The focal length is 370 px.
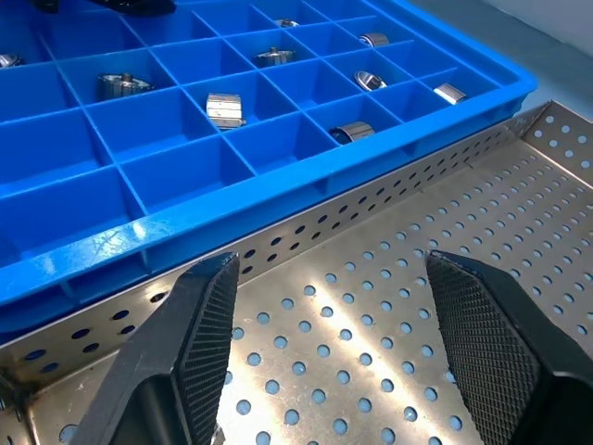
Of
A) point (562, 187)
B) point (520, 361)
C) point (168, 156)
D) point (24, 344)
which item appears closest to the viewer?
point (520, 361)

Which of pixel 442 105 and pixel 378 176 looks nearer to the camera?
pixel 378 176

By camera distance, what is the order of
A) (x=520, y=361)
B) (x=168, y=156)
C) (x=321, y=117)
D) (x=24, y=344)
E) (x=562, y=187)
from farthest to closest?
(x=562, y=187) → (x=321, y=117) → (x=168, y=156) → (x=24, y=344) → (x=520, y=361)

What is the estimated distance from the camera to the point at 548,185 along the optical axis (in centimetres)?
31.1

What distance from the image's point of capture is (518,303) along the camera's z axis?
0.070 meters

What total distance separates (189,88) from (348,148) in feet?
0.374

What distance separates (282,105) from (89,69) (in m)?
0.128

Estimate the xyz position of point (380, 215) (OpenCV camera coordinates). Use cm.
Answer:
(6.3, -0.4, 25.5)

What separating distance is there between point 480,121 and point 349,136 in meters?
0.111

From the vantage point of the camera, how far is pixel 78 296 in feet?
0.457

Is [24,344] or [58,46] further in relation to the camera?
[58,46]

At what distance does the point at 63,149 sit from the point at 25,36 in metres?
0.097

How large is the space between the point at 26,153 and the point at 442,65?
0.327 metres

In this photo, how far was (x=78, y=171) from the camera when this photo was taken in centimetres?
21.8

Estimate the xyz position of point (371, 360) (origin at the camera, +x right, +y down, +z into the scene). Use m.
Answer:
(0.042, 0.072, 0.188)

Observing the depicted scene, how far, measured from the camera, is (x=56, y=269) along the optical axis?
0.421 ft

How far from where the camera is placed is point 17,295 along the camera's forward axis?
0.394 ft

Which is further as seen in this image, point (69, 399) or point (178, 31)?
point (178, 31)

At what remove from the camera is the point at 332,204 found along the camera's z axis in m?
0.201

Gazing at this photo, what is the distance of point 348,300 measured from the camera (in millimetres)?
208

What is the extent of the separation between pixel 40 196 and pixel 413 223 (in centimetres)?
22.1

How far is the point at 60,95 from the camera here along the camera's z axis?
0.769 feet

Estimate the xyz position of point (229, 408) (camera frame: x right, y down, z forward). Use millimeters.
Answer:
(-27, 84, 163)
